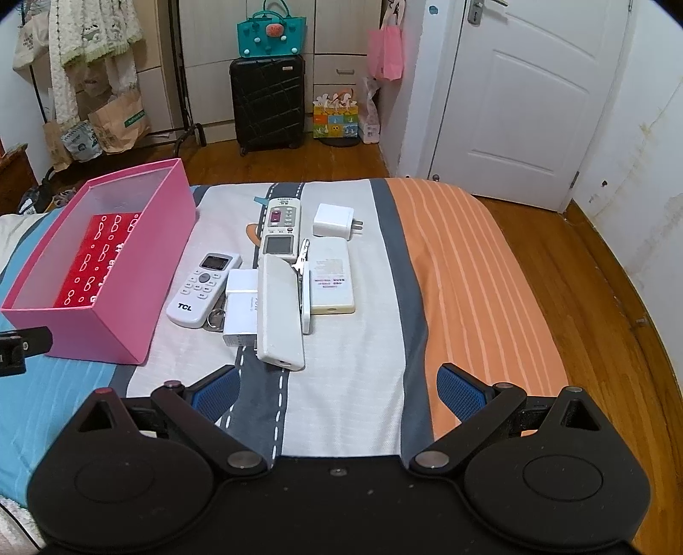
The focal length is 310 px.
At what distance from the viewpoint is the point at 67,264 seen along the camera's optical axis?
14.48 inches

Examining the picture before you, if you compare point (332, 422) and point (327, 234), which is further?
point (327, 234)

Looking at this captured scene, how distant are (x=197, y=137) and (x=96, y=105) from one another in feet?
2.207

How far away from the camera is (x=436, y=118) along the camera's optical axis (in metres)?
1.106

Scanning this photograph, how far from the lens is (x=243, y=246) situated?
436 mm

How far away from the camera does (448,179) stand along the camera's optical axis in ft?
4.368

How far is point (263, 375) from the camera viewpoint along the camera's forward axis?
32.2 cm

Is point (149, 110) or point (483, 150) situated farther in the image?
point (149, 110)

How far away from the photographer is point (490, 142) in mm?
1168

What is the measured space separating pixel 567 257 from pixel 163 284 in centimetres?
156.3

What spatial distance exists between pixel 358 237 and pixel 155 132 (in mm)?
1790

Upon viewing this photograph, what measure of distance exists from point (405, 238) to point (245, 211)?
0.255 m

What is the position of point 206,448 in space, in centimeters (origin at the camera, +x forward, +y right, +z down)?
(6.0, -2.8, 3.2)

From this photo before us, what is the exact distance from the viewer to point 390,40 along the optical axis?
99.1 centimetres

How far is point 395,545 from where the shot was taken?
3.8 centimetres

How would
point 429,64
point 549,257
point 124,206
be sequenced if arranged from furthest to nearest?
point 549,257
point 429,64
point 124,206

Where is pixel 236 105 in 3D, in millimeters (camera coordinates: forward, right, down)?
(1306, -498, -961)

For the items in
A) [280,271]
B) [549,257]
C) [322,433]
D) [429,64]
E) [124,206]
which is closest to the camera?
[322,433]

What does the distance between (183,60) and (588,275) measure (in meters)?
2.285

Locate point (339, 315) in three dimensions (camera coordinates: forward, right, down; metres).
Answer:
(0.370, 0.002, 0.018)

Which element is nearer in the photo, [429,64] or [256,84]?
[429,64]

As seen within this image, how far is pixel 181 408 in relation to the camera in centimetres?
7.5

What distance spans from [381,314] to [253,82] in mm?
1421
